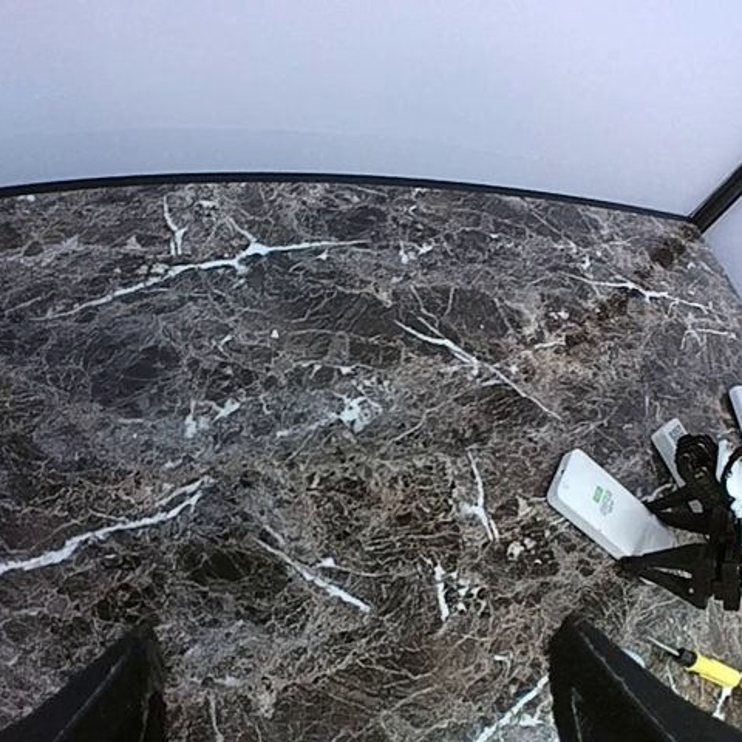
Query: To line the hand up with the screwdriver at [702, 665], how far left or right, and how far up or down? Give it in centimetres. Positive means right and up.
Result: 30.7, -28.5
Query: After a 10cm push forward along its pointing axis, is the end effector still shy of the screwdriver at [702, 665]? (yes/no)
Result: yes
